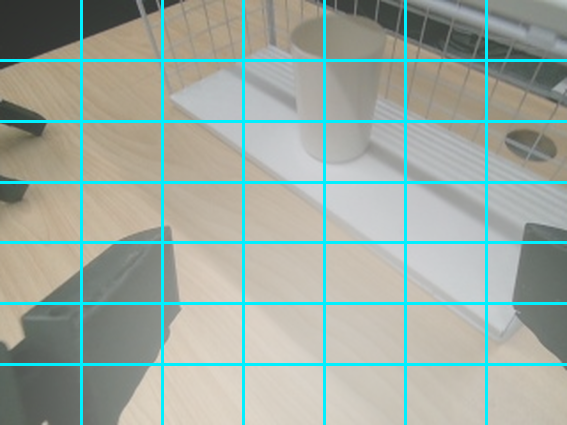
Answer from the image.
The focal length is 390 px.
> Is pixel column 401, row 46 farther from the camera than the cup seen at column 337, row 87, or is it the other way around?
Pixel column 401, row 46
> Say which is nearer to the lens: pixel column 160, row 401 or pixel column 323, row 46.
Pixel column 160, row 401
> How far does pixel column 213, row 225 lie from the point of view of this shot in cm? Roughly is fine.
Around 33 centimetres
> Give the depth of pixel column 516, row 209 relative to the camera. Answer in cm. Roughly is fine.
Around 30 centimetres
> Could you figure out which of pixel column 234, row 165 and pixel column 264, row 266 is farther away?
Pixel column 234, row 165
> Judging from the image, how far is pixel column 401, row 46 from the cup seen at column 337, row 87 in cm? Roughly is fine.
Around 27 centimetres
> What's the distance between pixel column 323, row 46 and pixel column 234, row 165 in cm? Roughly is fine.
Around 13 centimetres
